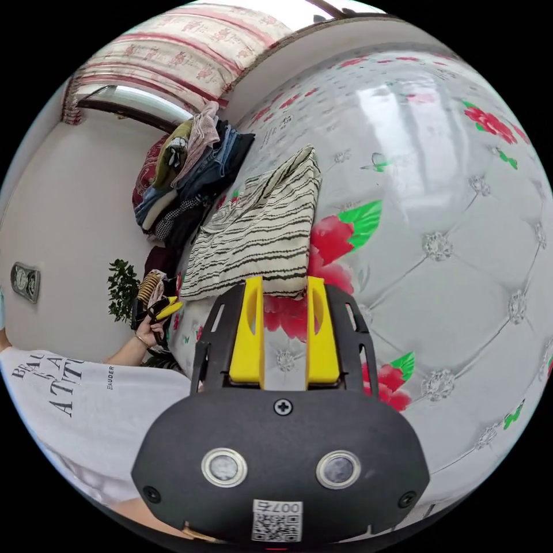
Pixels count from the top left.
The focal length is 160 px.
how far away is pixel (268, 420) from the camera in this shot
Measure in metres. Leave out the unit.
0.040
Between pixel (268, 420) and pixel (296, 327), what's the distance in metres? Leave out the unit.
0.230
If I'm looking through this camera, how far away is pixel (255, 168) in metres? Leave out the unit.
0.589
